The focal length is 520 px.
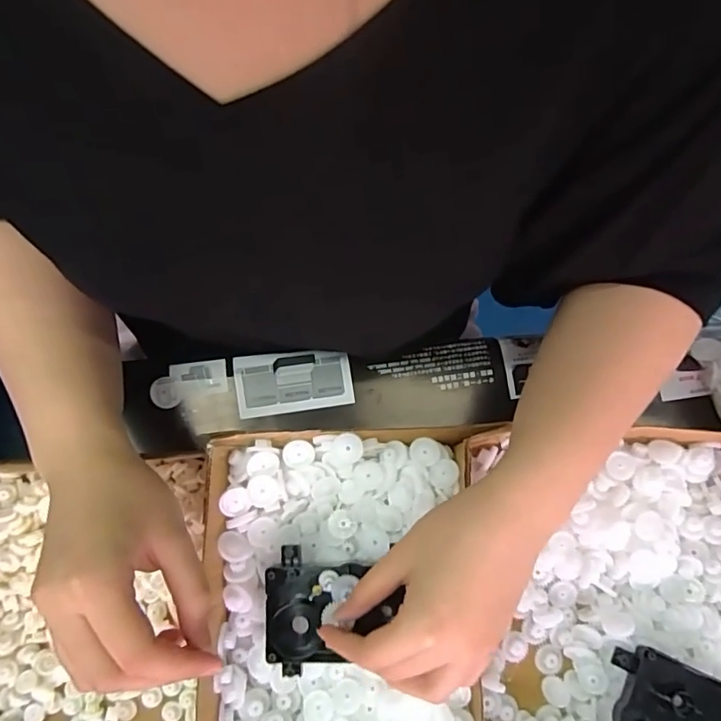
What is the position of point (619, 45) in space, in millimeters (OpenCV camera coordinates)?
(111, -131, 234)

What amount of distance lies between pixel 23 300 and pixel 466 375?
296 millimetres

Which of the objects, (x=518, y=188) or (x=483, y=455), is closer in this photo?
(x=518, y=188)

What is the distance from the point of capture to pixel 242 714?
32.1 centimetres

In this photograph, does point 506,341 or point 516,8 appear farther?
point 506,341

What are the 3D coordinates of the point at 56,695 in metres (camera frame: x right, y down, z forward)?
(-0.200, 0.222, 0.325)

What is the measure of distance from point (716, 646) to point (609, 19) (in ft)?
1.230

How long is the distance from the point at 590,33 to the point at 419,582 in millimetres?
270

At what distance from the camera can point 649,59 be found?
0.224m

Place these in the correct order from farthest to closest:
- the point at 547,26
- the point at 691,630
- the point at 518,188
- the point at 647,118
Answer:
the point at 691,630 > the point at 518,188 > the point at 547,26 > the point at 647,118

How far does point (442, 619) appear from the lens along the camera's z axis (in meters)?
0.248

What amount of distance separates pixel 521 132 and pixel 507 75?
1.06 inches

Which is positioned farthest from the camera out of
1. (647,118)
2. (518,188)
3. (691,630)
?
(691,630)

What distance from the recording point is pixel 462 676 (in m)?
0.266

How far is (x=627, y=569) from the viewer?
0.339m

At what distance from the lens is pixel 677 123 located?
0.721 feet

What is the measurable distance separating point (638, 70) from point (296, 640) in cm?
35.0

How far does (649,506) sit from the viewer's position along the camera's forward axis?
350mm

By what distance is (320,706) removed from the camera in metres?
0.321

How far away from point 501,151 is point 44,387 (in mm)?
283

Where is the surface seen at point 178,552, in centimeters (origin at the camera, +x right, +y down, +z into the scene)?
(-9.6, 10.3, 26.7)

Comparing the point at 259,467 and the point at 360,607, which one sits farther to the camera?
the point at 259,467

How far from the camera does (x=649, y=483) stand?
35.4 centimetres
